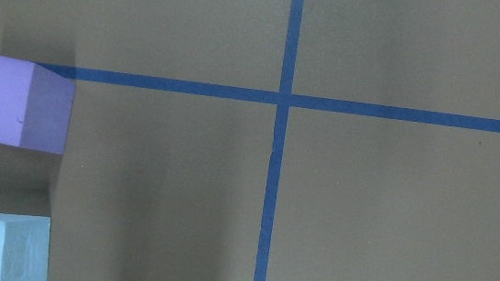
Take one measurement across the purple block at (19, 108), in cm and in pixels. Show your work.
Actual size ≈ 5.9 cm
Edges: (13, 144), (29, 62)
Size in the image = √((29 - 13)² + (144 - 62)²) = 84 px
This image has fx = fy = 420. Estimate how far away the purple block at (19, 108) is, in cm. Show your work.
Distance = focal length × actual size / size in the image = 420 × 5.9 / 84 = 29.5 cm
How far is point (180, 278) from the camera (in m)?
0.355
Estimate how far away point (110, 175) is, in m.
0.355
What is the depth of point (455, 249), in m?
0.352
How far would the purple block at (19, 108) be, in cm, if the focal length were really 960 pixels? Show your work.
Distance = focal length × actual size / size in the image = 960 × 5.9 / 84 = 67.4 cm
